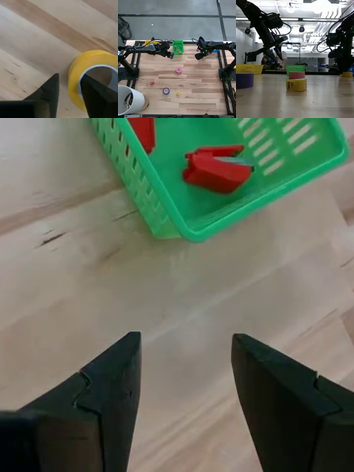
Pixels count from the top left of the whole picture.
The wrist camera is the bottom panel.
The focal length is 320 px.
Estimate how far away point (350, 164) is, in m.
0.247
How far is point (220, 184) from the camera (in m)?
0.195
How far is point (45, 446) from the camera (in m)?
0.036
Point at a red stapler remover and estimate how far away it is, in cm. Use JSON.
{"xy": [214, 169], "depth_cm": 18.6}
